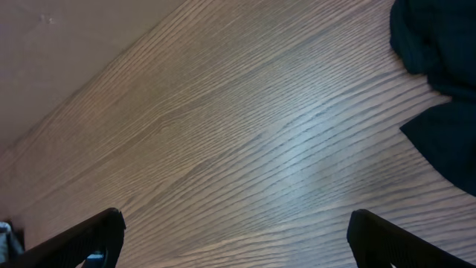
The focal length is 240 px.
tool tip to the cloth at pixel <432, 23>:
0.288m
